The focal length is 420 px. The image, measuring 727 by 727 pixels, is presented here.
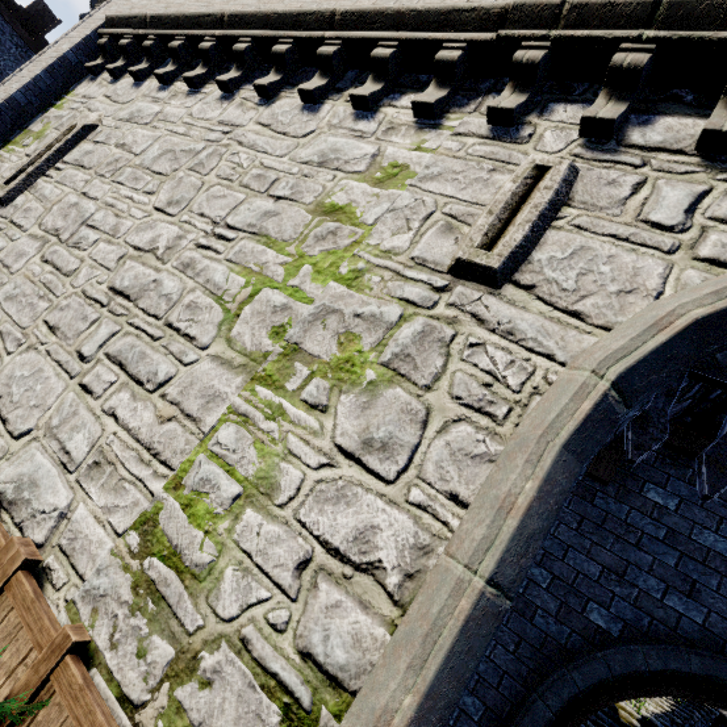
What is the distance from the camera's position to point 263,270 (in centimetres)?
468

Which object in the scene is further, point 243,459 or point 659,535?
point 659,535

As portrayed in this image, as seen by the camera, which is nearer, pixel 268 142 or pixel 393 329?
pixel 393 329

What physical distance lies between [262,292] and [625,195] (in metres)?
3.54

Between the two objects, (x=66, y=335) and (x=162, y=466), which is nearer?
(x=162, y=466)

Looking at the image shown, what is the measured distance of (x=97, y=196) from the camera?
6735 millimetres

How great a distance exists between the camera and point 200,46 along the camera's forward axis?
300 inches

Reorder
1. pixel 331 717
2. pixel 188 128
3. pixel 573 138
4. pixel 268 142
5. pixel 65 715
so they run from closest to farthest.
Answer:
1. pixel 331 717
2. pixel 65 715
3. pixel 573 138
4. pixel 268 142
5. pixel 188 128

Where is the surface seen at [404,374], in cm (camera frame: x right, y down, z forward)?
(34, 9, 346)

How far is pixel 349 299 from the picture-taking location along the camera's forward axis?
4.05 meters

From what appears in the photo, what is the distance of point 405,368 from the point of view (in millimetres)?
3483

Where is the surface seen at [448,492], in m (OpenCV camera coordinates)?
(0.59, 0.89, 2.89)

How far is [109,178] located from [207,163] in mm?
1978

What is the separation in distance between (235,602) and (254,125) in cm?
630

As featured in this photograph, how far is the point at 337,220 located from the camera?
4.73 metres

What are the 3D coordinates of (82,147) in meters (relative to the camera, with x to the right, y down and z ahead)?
(-5.20, -3.98, 7.89)

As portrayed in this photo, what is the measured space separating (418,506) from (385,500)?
24 cm

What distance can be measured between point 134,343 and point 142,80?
706 centimetres

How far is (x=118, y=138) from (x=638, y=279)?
8.50m

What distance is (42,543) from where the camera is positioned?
374 cm

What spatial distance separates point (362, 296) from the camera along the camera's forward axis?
4014mm

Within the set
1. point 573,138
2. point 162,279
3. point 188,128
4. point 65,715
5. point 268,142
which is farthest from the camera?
point 188,128

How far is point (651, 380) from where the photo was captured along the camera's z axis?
9.02ft
